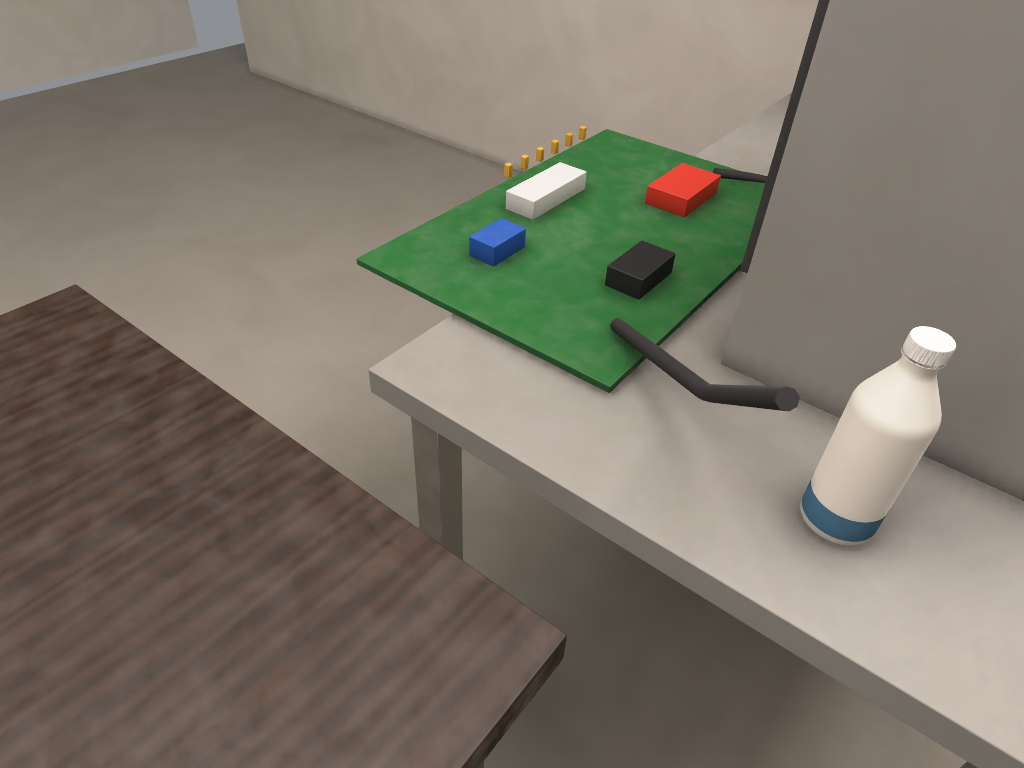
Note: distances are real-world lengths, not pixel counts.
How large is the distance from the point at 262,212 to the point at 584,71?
1412mm

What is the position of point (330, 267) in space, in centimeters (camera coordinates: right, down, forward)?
(-66.2, -42.5, 256.2)

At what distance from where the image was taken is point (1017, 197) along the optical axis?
2.090 feet

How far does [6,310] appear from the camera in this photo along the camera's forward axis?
7.516 ft

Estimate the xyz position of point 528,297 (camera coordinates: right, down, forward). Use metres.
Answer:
(0.024, -0.125, 1.014)

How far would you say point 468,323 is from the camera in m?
0.984

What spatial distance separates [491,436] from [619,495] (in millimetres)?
163

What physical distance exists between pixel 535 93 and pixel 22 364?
8.226 ft

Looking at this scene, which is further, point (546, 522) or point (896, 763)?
point (546, 522)

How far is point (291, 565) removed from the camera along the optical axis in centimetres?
69.9

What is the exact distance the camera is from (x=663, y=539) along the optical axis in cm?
71.6

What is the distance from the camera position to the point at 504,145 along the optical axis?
127.17 inches

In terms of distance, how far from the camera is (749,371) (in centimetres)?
91.3

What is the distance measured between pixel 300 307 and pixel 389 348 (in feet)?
1.268

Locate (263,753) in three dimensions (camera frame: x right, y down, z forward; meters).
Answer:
(-0.200, 0.298, 0.566)

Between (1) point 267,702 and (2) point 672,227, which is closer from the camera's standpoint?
(1) point 267,702

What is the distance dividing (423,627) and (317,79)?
3.797 m

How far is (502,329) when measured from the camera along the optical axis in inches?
37.53

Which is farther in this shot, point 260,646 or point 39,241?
point 39,241

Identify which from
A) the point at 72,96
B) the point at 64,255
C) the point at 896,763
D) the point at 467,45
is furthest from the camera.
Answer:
the point at 72,96

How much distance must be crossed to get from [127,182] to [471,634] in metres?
3.058

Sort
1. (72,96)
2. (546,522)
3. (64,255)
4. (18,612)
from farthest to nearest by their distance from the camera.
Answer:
1. (72,96)
2. (64,255)
3. (546,522)
4. (18,612)

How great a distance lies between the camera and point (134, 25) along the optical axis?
411.5 cm
